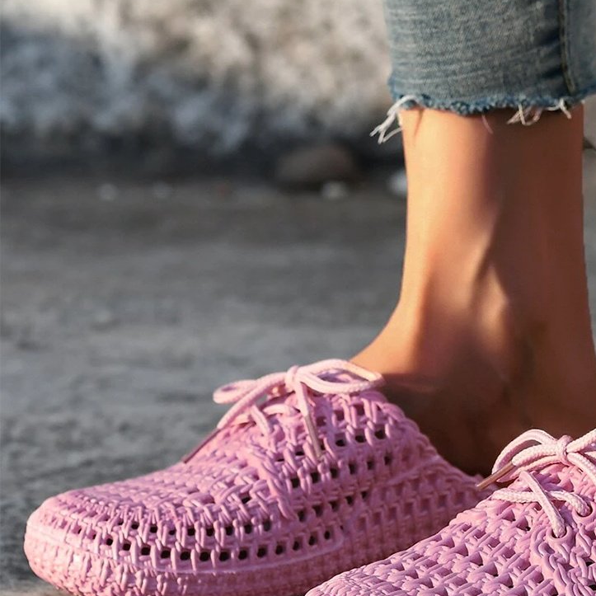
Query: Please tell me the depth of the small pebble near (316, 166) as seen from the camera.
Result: 135.3 centimeters
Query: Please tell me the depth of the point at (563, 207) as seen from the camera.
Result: 74.8 centimeters
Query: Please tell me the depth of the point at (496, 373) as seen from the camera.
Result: 73.9 centimeters
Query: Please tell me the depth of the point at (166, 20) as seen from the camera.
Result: 136.0 centimeters
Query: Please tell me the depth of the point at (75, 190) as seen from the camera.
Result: 135.0 centimeters
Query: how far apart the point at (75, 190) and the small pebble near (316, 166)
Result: 12.2 centimeters
